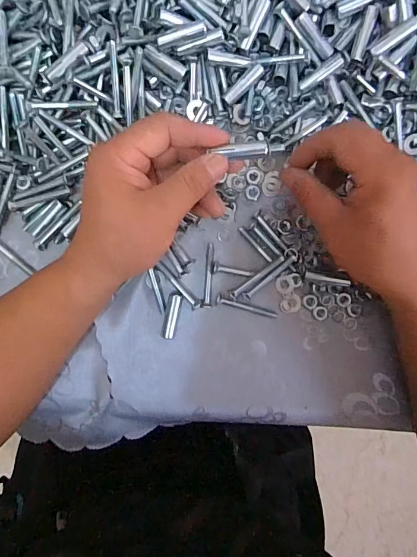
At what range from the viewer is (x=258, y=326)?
34.8 centimetres

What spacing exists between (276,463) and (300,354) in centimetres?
25.2

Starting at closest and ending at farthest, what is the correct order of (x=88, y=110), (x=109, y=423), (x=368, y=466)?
(x=88, y=110), (x=109, y=423), (x=368, y=466)

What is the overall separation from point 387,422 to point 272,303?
0.500ft

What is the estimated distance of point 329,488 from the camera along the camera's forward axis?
3.799 feet

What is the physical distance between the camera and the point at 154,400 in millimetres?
347

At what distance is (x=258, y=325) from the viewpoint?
1.140ft

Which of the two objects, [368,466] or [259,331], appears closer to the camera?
[259,331]

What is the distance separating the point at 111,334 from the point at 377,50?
1.035ft

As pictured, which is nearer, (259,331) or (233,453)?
(259,331)

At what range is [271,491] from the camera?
513 millimetres

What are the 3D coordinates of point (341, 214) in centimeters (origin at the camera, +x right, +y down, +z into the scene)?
(9.3, -4.5, 27.5)

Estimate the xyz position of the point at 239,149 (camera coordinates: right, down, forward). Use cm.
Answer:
(2.1, -8.8, 26.8)

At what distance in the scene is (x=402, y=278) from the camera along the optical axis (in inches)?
10.67

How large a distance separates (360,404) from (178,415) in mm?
165

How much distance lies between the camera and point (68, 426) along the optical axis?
0.355 meters

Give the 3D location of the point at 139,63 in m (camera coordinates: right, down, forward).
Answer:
(-0.055, -0.170, 0.313)

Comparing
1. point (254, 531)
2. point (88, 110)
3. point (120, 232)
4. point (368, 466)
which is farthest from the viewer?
point (368, 466)

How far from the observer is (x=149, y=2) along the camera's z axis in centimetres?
31.5

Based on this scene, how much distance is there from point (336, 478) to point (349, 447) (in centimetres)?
9.9

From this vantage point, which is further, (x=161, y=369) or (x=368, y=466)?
(x=368, y=466)

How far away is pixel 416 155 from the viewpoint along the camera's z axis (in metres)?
0.336
